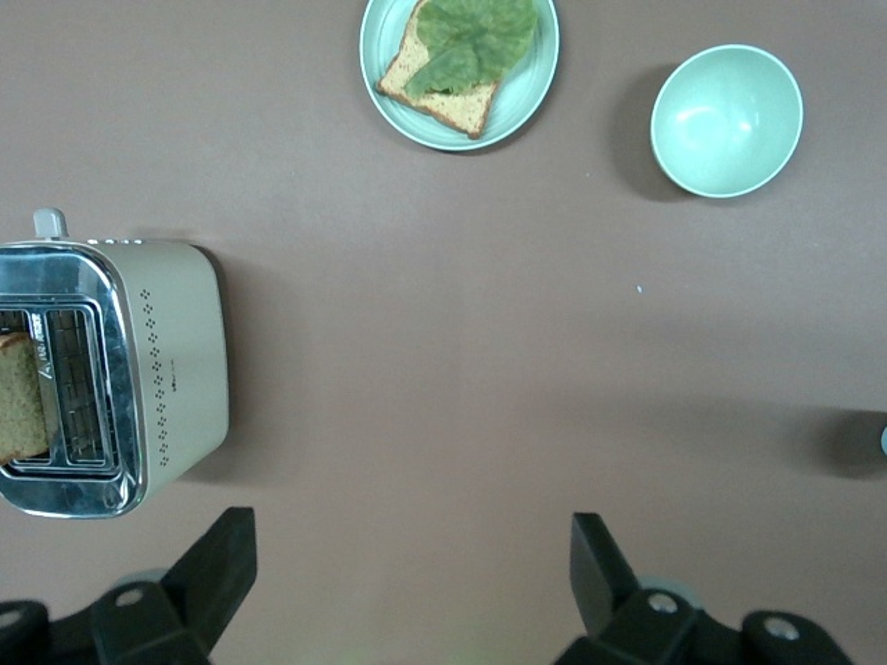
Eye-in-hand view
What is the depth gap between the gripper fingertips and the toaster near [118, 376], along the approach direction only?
Approximately 29.8 centimetres
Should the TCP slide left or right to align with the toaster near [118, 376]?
Left
